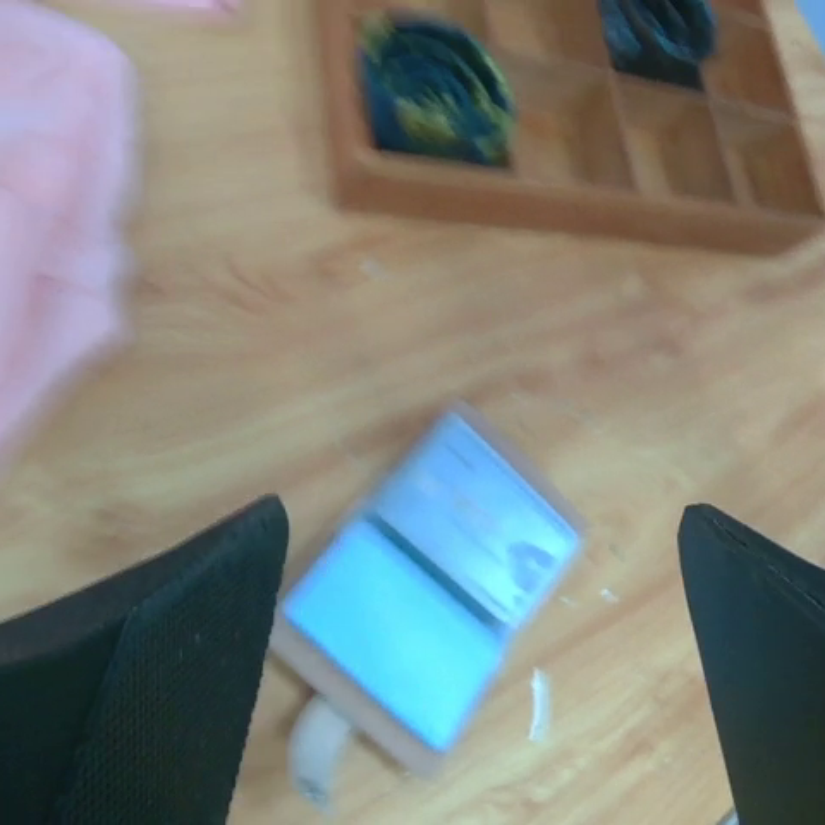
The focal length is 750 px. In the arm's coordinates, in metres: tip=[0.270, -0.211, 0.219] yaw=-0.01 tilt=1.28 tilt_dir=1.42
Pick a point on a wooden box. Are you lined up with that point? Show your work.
Wooden box: at (557, 186)
Where the gripper would land, going straight down: (282, 617)
Gap right in the image ≈ 0.111 m
Gap up in the image ≈ 0.232 m
Image right, in the arm's axes = (cos(yaw), sin(yaw)) = (cos(-0.01), sin(-0.01)) = (1.000, -0.010)
Image up, in the arm's axes = (-sin(yaw), cos(yaw)) = (0.010, 1.000)
Move = gap right × image right + gap up × image up = 0.111 × (1.000, -0.010) + 0.232 × (0.010, 1.000) = (0.113, 0.231) m
Target = tip + move = (0.270, -0.211) + (0.113, 0.231) = (0.383, 0.020) m
Length of the move = √(0.113² + 0.231²) = 0.257 m
Lined up (within 0.02 m)? 0.257 ≥ 0.02, so no
